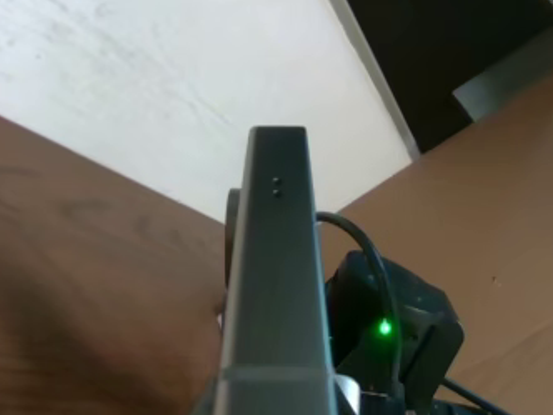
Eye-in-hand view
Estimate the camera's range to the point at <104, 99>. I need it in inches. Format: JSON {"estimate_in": 24.9}
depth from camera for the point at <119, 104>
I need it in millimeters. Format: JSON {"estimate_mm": 647}
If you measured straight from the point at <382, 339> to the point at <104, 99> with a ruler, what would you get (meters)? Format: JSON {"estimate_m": 0.509}
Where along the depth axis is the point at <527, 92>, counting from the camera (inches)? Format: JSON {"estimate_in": 42.5}
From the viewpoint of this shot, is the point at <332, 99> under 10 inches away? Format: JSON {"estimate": false}
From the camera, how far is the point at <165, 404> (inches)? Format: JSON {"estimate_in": 21.5}
